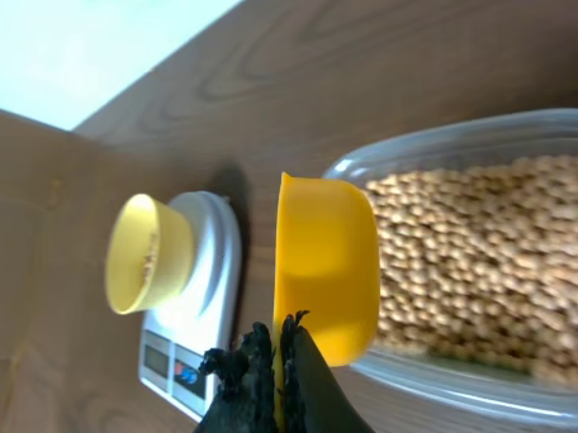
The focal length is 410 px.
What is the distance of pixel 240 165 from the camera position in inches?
17.39

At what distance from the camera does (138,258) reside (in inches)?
17.70

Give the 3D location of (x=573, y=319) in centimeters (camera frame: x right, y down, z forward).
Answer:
(11.3, 4.1, 16.9)

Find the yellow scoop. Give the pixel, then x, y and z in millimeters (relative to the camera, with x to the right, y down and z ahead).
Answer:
[326, 265], at (11, 14, 121)

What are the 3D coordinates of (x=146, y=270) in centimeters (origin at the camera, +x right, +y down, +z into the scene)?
(-15.8, 6.0, 44.6)

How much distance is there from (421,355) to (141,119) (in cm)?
62.9

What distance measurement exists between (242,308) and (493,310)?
0.786 feet

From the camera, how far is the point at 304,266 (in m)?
0.119

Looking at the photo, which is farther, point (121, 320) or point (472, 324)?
point (121, 320)

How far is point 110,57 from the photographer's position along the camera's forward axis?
0.691 meters

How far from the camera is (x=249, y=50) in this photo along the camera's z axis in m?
0.479

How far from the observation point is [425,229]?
0.218 meters

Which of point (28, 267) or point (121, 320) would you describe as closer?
point (121, 320)

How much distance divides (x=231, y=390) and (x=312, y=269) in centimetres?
5.4

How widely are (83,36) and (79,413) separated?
598 mm

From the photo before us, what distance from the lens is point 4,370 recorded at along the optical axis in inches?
37.62

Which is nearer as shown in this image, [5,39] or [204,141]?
[204,141]

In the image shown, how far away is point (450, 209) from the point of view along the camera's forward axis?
0.213 metres
